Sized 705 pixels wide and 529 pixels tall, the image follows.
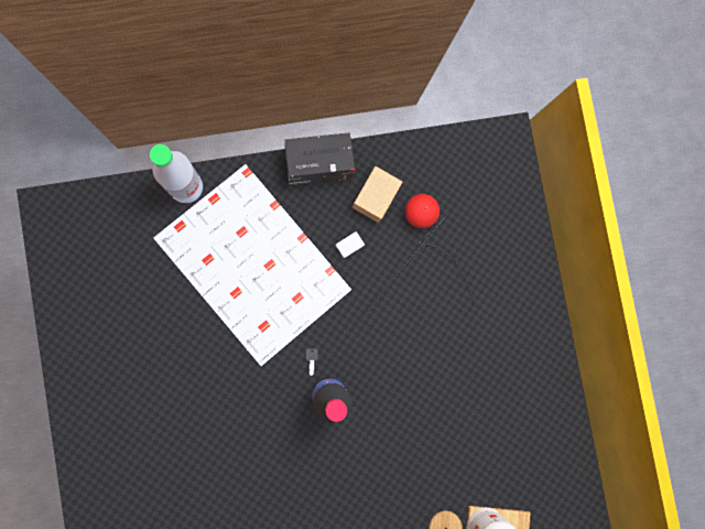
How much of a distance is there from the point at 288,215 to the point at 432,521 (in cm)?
60.2

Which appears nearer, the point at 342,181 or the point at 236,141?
the point at 342,181

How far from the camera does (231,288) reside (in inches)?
47.10

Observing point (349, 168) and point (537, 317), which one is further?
point (537, 317)

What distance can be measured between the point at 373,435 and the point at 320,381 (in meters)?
0.146

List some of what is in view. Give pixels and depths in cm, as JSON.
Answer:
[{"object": "bottle", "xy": [331, 399], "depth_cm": 99.4}, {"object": "block", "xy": [349, 245], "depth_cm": 120.5}]

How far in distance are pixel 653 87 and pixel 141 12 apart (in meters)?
1.746

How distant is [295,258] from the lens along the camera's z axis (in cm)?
121.1

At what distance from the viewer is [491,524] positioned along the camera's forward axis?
84.8cm

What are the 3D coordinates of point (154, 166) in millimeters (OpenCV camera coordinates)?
(-309, -152, 1046)

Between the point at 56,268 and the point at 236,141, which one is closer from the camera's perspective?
the point at 56,268

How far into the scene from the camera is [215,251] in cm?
119.9

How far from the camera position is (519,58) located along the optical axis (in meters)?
2.245

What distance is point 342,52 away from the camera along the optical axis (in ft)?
5.404

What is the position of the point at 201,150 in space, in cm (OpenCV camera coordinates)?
(-48.1, -36.2, 212.6)

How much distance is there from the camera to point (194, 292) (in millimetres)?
1190

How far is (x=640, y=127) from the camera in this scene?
226.2 centimetres

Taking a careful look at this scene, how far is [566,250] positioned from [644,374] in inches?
11.52
